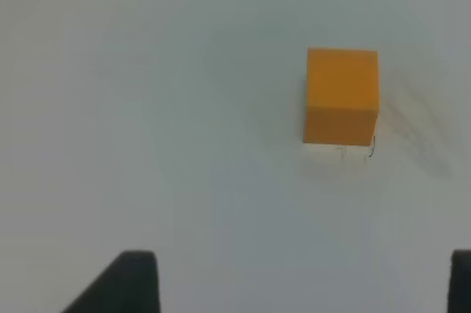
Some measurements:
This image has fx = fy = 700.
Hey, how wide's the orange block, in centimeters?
4 centimeters
